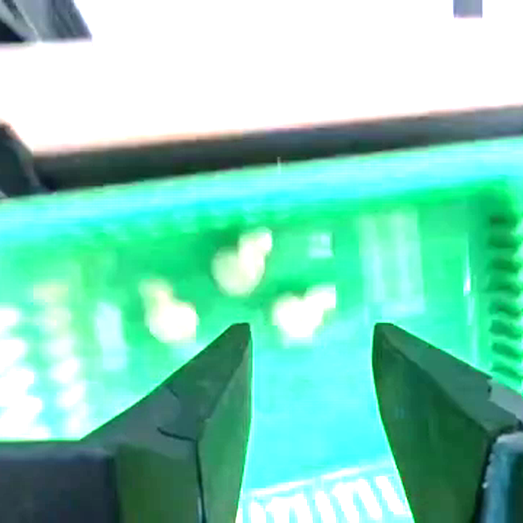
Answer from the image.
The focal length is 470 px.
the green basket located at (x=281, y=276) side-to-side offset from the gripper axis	left by 0.3 in
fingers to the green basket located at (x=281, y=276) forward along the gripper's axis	1.3 in
